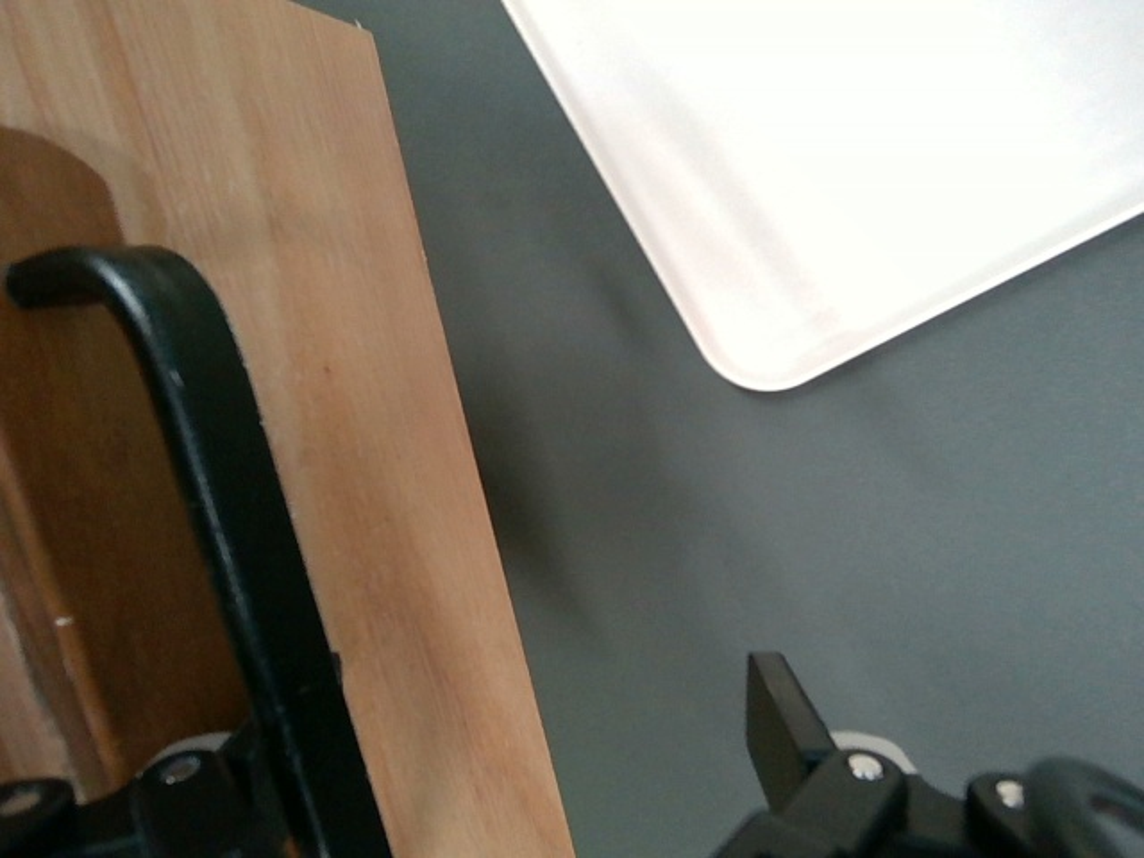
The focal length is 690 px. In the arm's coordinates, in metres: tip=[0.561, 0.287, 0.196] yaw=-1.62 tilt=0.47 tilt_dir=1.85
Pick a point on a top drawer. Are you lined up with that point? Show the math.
Top drawer: at (340, 358)
Where the gripper would land: (751, 427)
Gap right in the picture ~ -0.061 m
Gap up in the picture ~ 0.064 m
Picture right, in the arm's axes = (cos(yaw), sin(yaw)) = (cos(-1.62), sin(-1.62)) = (-0.049, -0.999)
Picture up, in the arm's axes = (-sin(yaw), cos(yaw)) = (0.999, -0.049)
Move = gap right * picture right + gap up * picture up = -0.061 * (-0.049, -0.999) + 0.064 * (0.999, -0.049) = (0.067, 0.058) m
Target = tip + move = (0.561, 0.287) + (0.067, 0.058) = (0.628, 0.345) m
Distance to move = sqrt(0.067**2 + 0.058**2) = 0.089 m
Lined up (within 0.02 m)? 0.089 >= 0.02, so no
